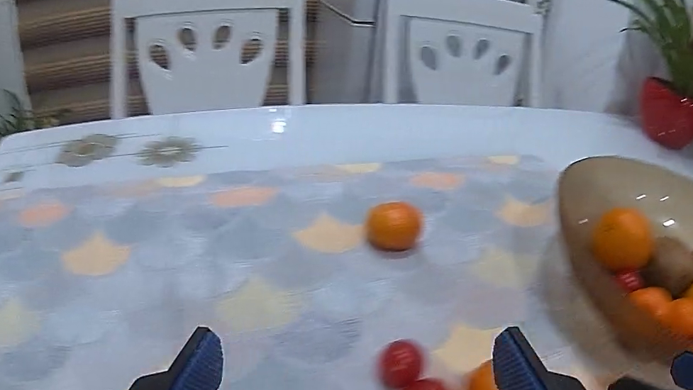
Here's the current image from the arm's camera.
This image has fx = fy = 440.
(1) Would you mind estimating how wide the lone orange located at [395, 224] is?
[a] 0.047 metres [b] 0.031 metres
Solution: [a] 0.047 metres
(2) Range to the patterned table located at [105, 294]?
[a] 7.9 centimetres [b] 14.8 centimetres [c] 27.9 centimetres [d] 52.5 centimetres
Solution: [c] 27.9 centimetres
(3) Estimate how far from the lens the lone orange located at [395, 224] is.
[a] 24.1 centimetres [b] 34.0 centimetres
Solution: [b] 34.0 centimetres
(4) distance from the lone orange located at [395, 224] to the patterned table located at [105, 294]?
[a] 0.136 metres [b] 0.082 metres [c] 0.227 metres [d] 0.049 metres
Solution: [c] 0.227 metres
